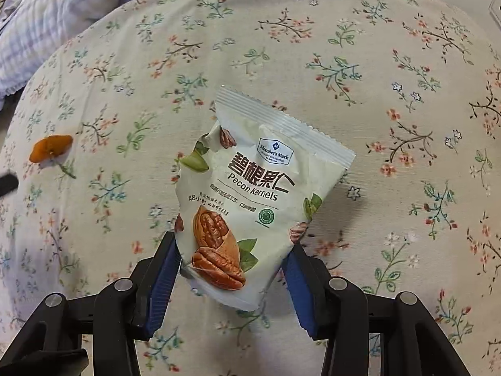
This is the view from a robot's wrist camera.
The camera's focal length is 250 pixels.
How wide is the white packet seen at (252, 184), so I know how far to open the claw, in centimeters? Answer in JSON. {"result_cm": 6.2}
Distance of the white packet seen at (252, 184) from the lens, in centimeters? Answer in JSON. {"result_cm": 10.2}
